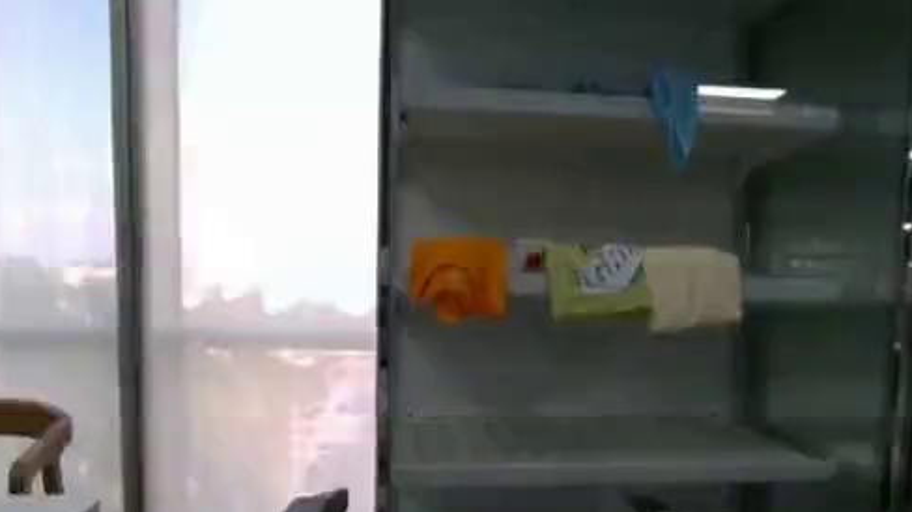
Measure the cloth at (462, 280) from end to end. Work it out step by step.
Real span ≈ 17.9 cm
Edges: (410, 280), (507, 280)
Span in the image = 507 - 410 = 97 px
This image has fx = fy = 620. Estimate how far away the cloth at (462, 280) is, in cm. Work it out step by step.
Distance from the camera = focal length * real span / span in the image = 620 * 17.9 / 97 = 114.4 cm
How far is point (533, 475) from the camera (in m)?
1.158
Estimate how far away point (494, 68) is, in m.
1.518
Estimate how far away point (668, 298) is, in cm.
117.0
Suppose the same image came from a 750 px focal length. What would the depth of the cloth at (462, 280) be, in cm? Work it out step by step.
Distance from the camera = focal length * real span / span in the image = 750 * 17.9 / 97 = 138.4 cm
